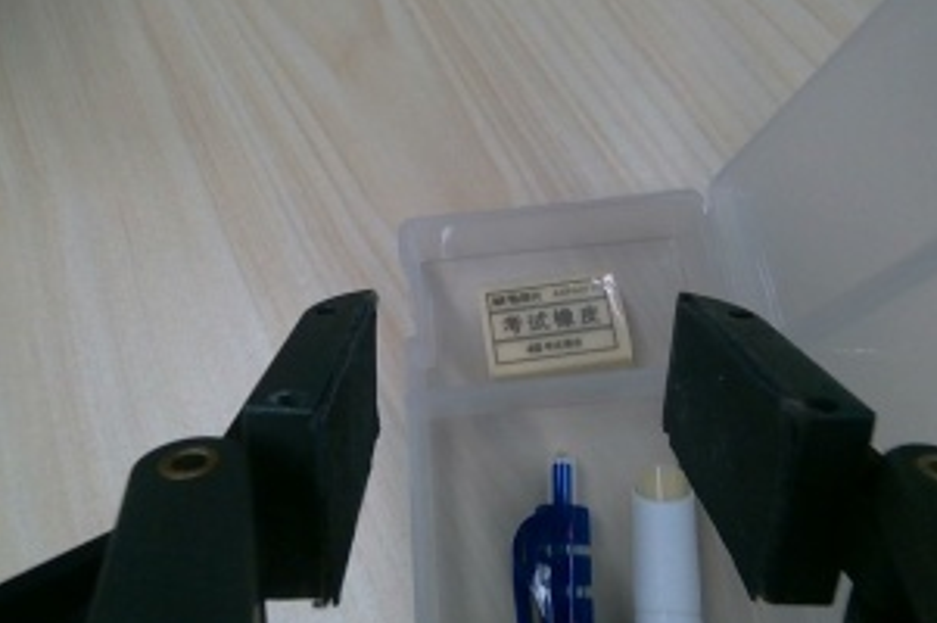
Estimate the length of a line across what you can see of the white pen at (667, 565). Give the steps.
Actual size ≈ 1.3 cm
Endpoints: (632, 567), (697, 564)
Size in pixels = √((697 - 632)² + (567 - 564)²) = 65 px
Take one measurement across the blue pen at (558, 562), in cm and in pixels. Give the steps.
Actual size ≈ 1.6 cm
Endpoints: (511, 564), (589, 561)
Size in pixels = √((589 - 511)² + (564 - 561)²) = 78 px
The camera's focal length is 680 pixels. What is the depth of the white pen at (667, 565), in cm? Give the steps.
Distance = focal length × actual size / size in pixels = 680 × 1.3 / 65 = 13.6 cm
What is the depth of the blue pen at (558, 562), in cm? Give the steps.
Distance = focal length × actual size / size in pixels = 680 × 1.6 / 78 = 13.9 cm
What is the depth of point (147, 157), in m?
0.197
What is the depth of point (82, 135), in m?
0.202
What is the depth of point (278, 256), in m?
0.181
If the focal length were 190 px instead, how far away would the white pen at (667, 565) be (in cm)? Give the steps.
Distance = focal length × actual size / size in pixels = 190 × 1.3 / 65 = 3.8 cm
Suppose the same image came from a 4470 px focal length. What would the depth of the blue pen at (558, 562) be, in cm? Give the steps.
Distance = focal length × actual size / size in pixels = 4470 × 1.6 / 78 = 91.7 cm
